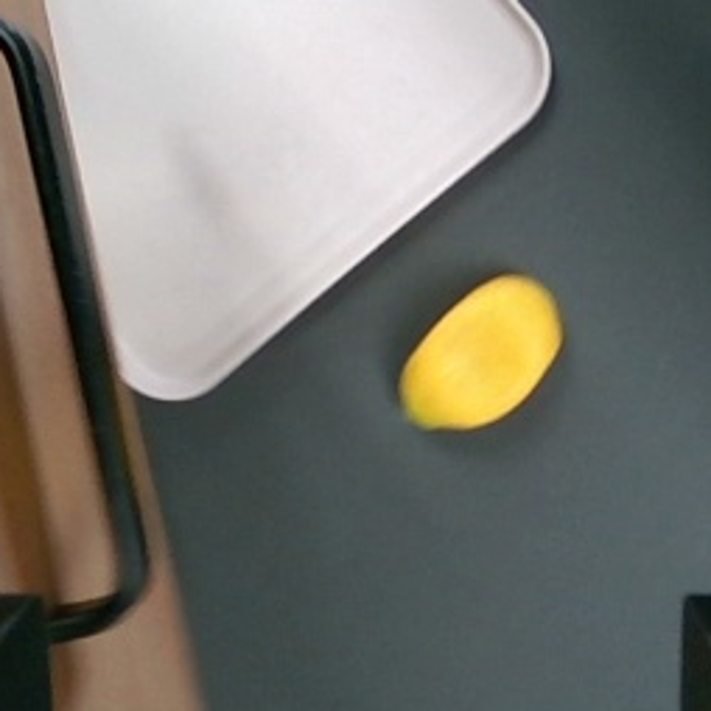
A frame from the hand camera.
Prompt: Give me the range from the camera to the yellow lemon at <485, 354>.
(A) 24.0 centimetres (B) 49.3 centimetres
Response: (B)

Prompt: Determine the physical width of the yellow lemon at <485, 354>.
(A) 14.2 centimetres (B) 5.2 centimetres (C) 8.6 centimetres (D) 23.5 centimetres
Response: (B)

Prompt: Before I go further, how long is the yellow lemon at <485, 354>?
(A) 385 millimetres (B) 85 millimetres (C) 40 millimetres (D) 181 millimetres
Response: (B)

